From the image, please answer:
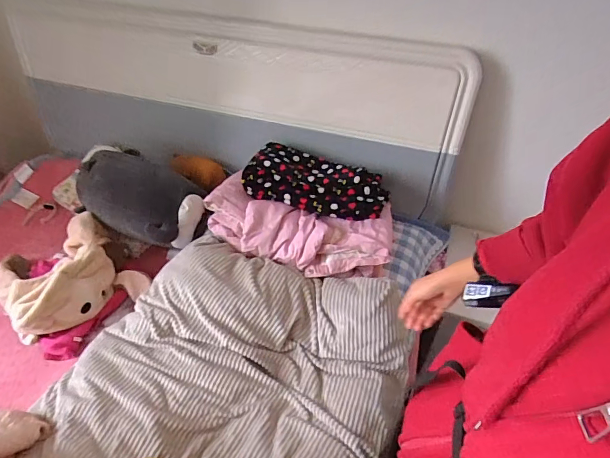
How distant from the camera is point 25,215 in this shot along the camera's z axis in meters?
1.275

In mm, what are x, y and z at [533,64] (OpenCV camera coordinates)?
(624, -447, 1069)

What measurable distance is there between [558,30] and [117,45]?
47.91 inches

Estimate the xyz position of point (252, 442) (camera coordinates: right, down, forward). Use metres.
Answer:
(-0.108, 0.441, 0.811)

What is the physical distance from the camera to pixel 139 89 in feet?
4.023

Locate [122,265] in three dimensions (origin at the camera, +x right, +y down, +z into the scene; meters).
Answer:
(-0.526, 0.106, 1.131)

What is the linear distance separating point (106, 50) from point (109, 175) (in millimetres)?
418

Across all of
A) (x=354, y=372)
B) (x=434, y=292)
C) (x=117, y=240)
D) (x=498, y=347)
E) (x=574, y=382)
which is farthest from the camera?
(x=117, y=240)

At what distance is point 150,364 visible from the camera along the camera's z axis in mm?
880

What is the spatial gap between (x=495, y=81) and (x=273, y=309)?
0.849 metres

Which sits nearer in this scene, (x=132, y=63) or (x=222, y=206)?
(x=222, y=206)

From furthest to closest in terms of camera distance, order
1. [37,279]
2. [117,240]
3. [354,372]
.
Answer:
[117,240], [37,279], [354,372]

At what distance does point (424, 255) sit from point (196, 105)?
83.6 centimetres

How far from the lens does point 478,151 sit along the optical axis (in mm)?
1180

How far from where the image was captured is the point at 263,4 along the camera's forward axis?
957mm

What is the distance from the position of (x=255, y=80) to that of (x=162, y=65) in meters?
0.277

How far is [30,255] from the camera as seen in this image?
1220 mm

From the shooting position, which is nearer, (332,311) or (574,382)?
(574,382)

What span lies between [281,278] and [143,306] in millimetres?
335

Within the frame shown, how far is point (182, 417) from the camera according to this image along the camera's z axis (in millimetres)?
819

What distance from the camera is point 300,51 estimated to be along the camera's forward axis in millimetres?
1051

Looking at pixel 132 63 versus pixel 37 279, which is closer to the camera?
pixel 37 279

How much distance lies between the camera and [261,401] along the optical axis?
85.8cm
